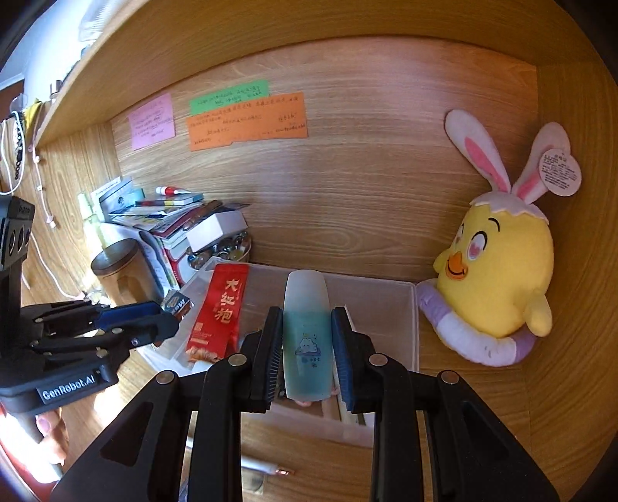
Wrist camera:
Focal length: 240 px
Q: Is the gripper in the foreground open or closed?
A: It is closed around the bottle.
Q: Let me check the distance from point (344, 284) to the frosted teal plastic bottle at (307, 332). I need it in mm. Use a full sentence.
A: The estimated distance from the frosted teal plastic bottle at (307, 332) to point (344, 284) is 161 mm.
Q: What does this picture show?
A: It shows a black gripper at a teal and white bottle in a wooden nook with a clear bin, a plush toy, books and colourful notes.
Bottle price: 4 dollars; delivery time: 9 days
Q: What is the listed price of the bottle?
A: The listed price is 4 dollars.
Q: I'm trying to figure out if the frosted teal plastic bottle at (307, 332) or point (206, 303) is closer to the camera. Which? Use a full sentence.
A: Looking at the frosted teal plastic bottle at (307, 332) and point (206, 303), what sits nearer the lens is the frosted teal plastic bottle at (307, 332).
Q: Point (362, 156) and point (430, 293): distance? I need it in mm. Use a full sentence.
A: Measured in 3D, the distance from point (362, 156) to point (430, 293) is 184 mm.
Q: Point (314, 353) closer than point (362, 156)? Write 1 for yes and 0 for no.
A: 1
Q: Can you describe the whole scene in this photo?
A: Inside a curved wooden nook, a black gripper is at a pale teal bottle with a white top, in front of a translucent bin holding a red packet. A yellow plush toy with bunny ears sits on the right, while books and papers are piled on the left. Pink, green and orange notes are stuck to the wooden back wall, and another black gripper marked GenRobot is visible at the left edge.
